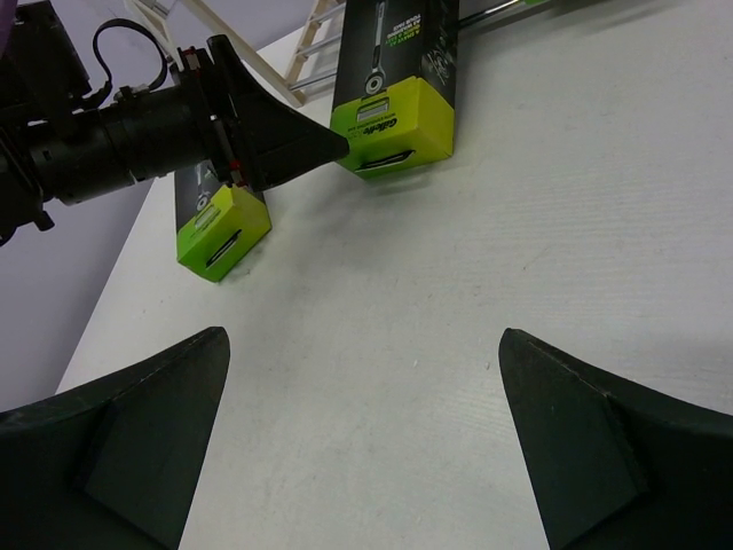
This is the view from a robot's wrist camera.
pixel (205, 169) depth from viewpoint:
54.6 cm
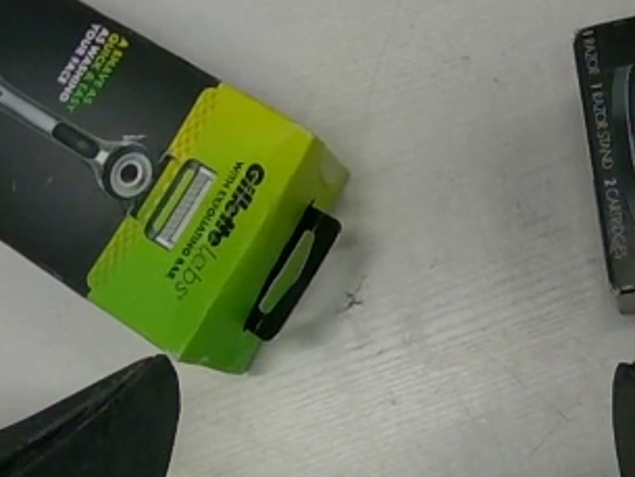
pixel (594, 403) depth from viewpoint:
30.6 cm
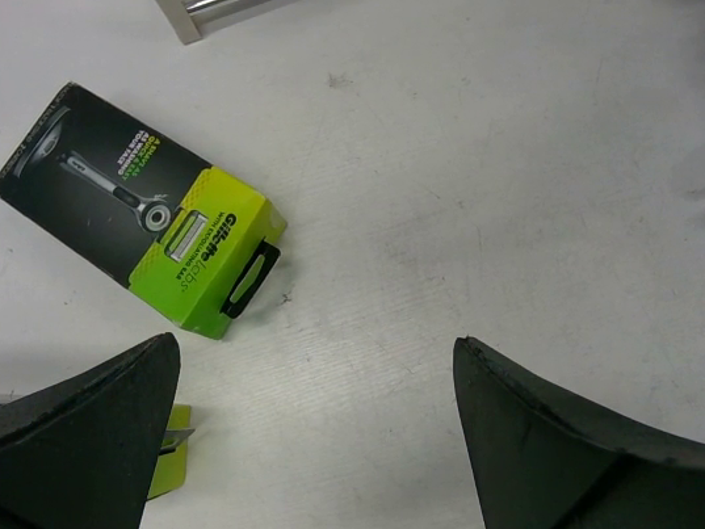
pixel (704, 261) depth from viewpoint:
33.0 cm
